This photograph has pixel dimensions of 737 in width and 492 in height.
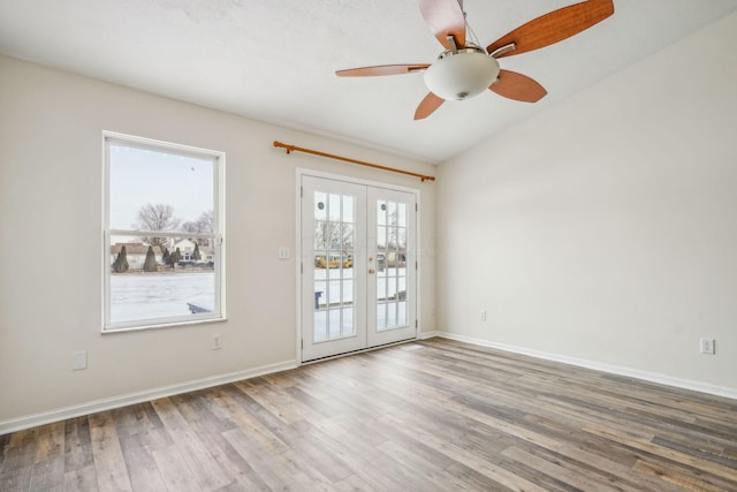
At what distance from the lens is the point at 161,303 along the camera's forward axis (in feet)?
10.3

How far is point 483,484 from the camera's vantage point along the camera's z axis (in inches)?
73.1

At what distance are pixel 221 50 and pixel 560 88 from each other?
10.6 feet

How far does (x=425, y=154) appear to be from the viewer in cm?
498

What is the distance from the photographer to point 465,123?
4.25m

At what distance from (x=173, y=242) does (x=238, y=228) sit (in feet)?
1.87

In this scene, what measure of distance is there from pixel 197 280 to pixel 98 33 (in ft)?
6.43

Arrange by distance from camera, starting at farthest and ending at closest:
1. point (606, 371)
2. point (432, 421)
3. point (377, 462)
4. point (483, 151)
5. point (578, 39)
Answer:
point (483, 151)
point (606, 371)
point (578, 39)
point (432, 421)
point (377, 462)

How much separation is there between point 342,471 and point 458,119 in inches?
142

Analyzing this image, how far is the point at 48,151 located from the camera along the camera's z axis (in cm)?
262

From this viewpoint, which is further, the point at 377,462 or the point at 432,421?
the point at 432,421

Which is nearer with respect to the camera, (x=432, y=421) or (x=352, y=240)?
(x=432, y=421)

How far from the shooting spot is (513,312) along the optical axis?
443 centimetres

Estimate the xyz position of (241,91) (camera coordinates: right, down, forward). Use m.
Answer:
(-1.10, -1.34, 3.17)

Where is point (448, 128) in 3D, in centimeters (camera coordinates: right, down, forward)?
(95, -139, 431)

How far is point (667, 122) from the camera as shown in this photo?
3.32 meters

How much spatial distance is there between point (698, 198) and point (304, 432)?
3734 mm

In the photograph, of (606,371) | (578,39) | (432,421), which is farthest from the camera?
(606,371)

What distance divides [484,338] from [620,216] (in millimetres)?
2119

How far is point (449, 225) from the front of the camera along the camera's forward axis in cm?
520

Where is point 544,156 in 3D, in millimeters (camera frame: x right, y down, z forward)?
(2014, -1030, 4184)

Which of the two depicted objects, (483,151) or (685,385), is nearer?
(685,385)

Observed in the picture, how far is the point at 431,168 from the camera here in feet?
17.5
